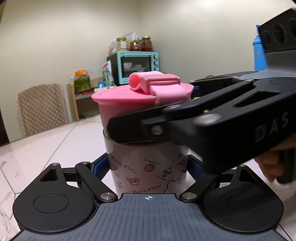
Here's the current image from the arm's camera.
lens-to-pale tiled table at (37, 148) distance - 11.6 inches.
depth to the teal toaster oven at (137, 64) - 46.2 inches.
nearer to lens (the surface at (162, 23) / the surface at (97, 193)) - The surface at (97, 193).
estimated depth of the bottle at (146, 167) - 3.9 inches.
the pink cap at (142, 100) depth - 3.5 inches.
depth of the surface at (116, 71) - 42.3 inches.
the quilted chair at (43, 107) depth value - 33.1 inches.
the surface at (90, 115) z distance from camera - 47.3 inches.
